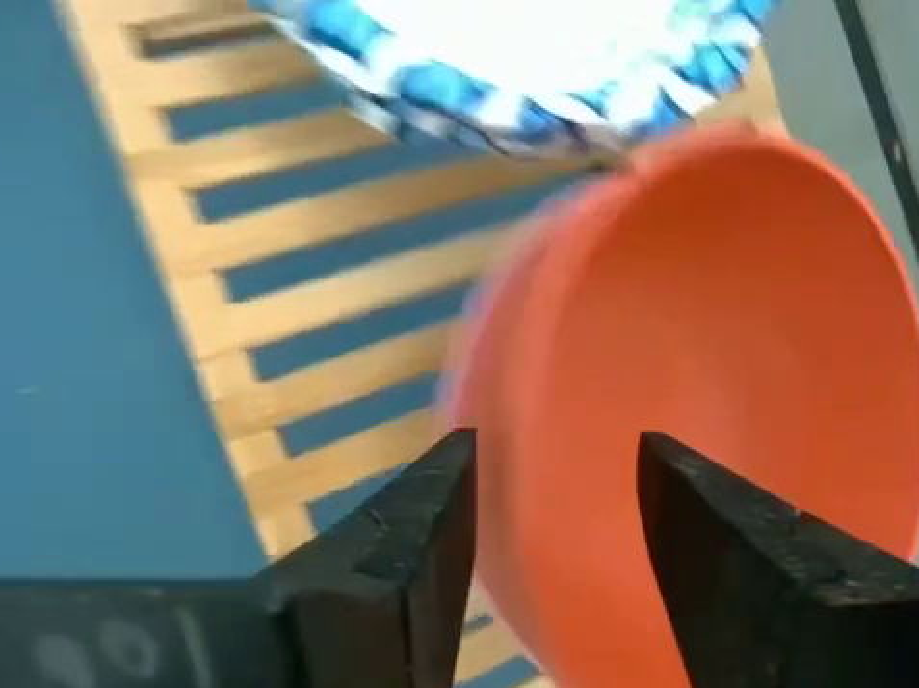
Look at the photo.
The left-right offset of the red bowl at (744, 328) with respect to the end effector is 6.7cm right.
The along-axis distance from the fingertips to the red bowl at (744, 328) works out to 9.0cm.
